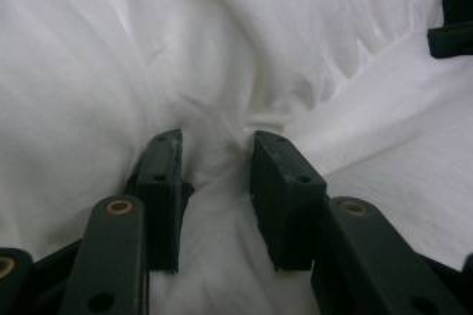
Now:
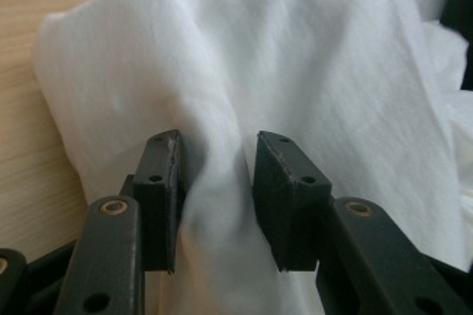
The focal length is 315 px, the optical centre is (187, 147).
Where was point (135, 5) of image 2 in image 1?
out of view
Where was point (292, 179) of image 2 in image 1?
on the gripper
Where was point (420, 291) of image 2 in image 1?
on the gripper
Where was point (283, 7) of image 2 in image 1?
out of view
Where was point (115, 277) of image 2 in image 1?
on the gripper
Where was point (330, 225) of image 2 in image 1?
on the gripper
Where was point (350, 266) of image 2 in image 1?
on the gripper
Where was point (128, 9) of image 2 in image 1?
out of view
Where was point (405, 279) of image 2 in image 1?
on the gripper
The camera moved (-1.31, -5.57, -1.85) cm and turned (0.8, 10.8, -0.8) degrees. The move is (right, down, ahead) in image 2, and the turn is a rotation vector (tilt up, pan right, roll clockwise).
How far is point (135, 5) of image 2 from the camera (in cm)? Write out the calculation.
Match in image 1: out of view, so can't triangulate
Depth by eye ≈ 14.3 cm
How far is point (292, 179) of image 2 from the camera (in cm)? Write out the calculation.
Match in image 1: it moves with the camera, so can't triangulate
Depth by eye ≈ 7.6 cm
